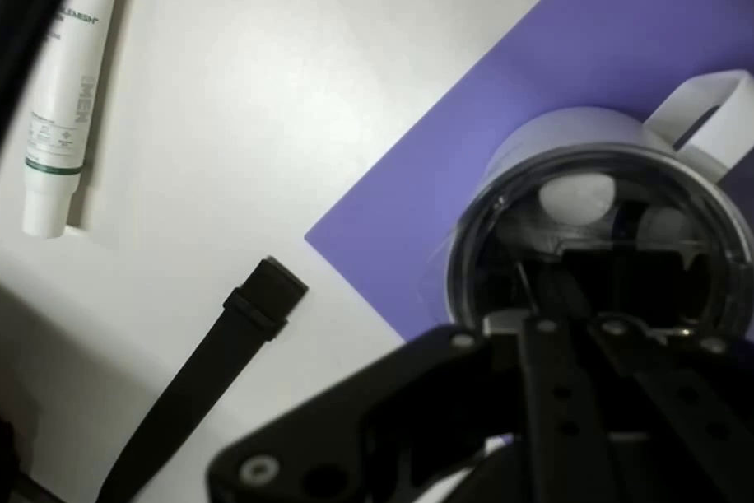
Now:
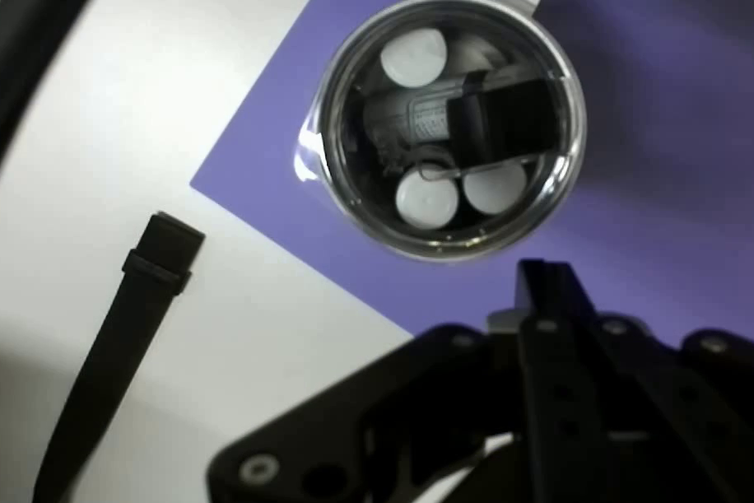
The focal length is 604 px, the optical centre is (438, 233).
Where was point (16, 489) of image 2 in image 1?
[86, 483]
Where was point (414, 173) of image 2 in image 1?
hidden
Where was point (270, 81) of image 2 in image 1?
[405, 153]
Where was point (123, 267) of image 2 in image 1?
[224, 303]
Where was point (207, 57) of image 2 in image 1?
[347, 118]
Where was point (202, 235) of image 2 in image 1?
[305, 288]
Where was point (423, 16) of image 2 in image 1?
[596, 163]
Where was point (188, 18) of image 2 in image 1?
[337, 78]
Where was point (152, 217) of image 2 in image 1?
[262, 261]
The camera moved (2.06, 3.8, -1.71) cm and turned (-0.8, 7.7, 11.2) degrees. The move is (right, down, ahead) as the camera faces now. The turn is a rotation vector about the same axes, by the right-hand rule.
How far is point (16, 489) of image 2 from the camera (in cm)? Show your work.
In image 1: (86, 483)
Lens distortion: small
Without the rotation = (86, 483) rotated by (0.8, -7.7, -11.2) degrees = (32, 572)
Shift in y = 572 − 489 = 83 px
Pixels from centre = 572 − 233 = 339 px
Depth = (focal length × move down − pixels from centre × move ahead) ÷ shift = (604 × 3.8 − 339 × (-1.71)) ÷ 83 = (2295.2 − (-579.69)) ÷ 83 = 2874.89 ÷ 83 = 34.6 cm
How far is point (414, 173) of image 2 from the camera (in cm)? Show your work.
In image 1: hidden, so can't triangulate
Estimated depth ≈ 20.2 cm
